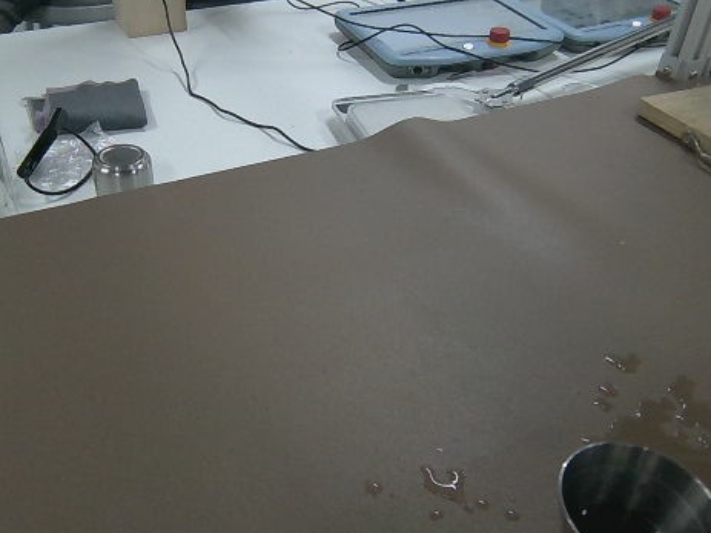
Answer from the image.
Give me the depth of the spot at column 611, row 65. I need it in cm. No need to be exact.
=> 102
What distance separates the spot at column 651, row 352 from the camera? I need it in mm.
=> 438
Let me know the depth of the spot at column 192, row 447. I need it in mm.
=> 358
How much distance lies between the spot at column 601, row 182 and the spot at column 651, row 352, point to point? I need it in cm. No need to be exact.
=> 20
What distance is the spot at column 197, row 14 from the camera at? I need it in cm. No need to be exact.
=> 116
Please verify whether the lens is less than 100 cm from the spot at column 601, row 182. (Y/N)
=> Y
